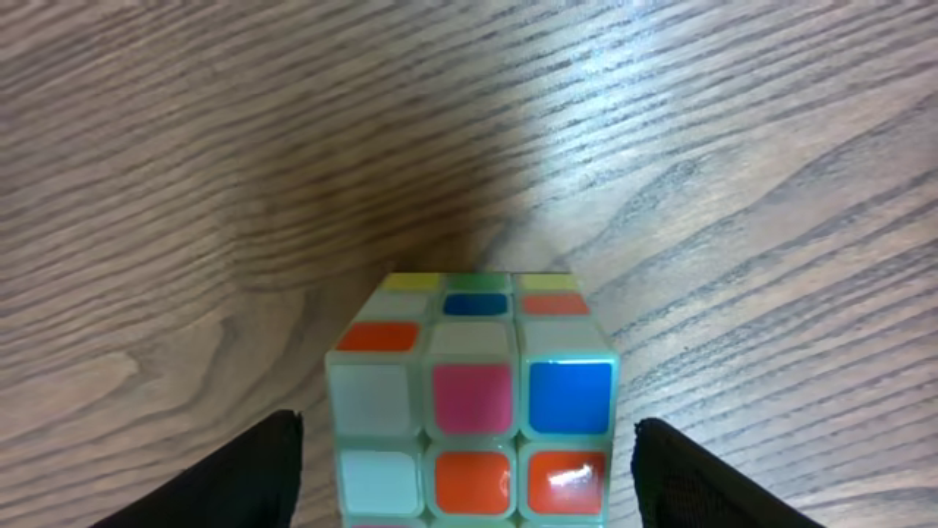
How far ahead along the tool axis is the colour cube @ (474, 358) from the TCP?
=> 0.6 centimeters
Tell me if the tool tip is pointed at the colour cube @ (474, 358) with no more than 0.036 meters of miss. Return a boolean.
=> True
